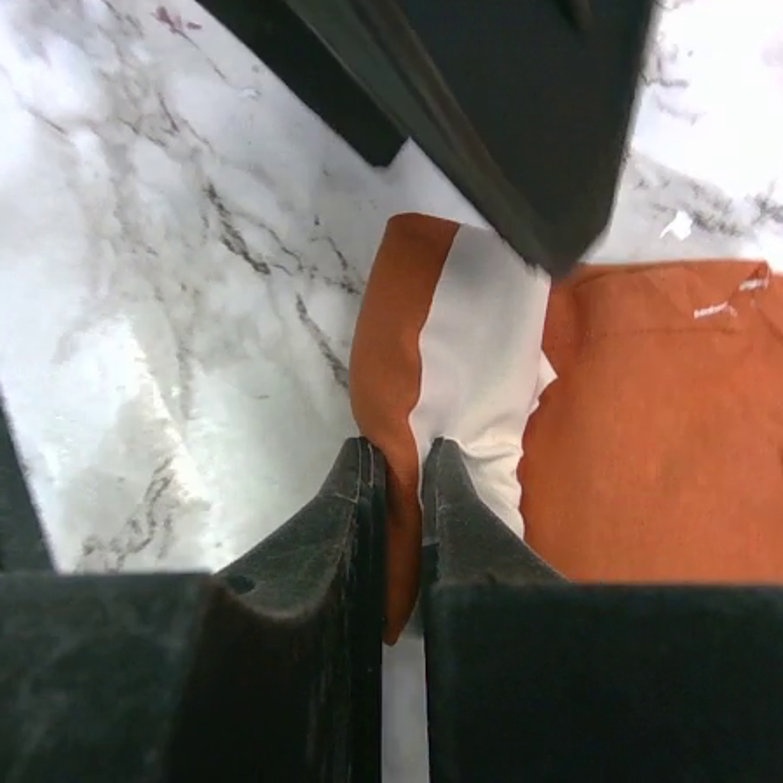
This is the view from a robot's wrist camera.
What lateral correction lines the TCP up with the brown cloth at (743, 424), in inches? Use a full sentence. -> The lateral offset of the brown cloth at (743, 424) from the gripper fingertips is 3.1 in right.
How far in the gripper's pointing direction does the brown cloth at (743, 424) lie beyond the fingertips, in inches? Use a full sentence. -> Depth-wise, along the approach, the brown cloth at (743, 424) lies in front of the fingers by 0.5 in.
